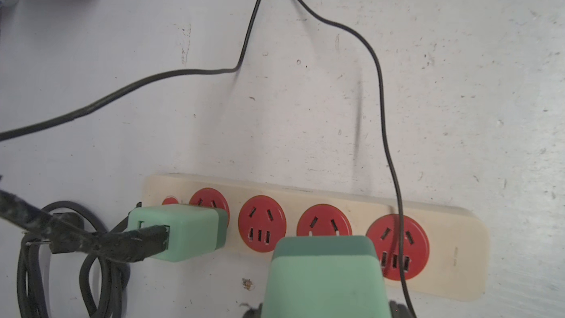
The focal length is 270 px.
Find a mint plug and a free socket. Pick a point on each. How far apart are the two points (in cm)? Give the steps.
Mint plug: pixel (325, 303), depth ≈ 7.7 cm
Free socket: pixel (262, 223), depth ≈ 18.6 cm
Difference in the image plane ≈ 3.2 cm
Depth difference = 18.6 - 7.7 = 10.9 cm
Straight-line distance = √(difference in the image plane² + depth difference²) = √(3.2² + 10.9²) = 11.4 cm
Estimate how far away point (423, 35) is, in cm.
17.8
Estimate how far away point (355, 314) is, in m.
0.07
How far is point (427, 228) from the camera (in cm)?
15.6
